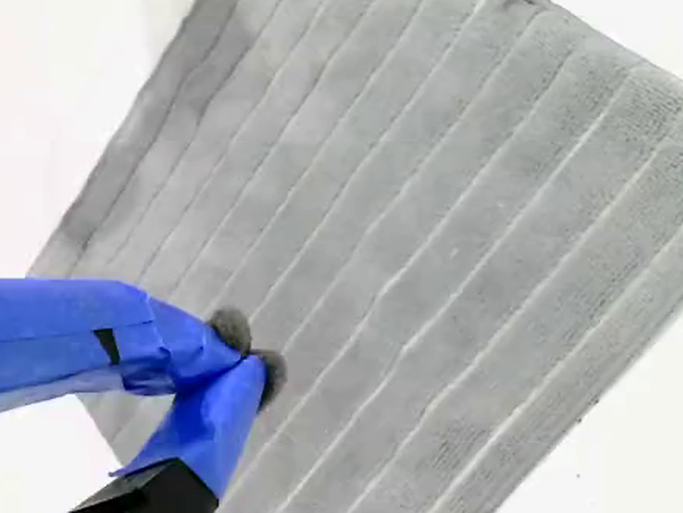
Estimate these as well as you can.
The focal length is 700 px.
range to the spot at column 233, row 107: 11.8 inches
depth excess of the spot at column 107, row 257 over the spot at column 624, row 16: 3.1 inches
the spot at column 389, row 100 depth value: 10.6 inches
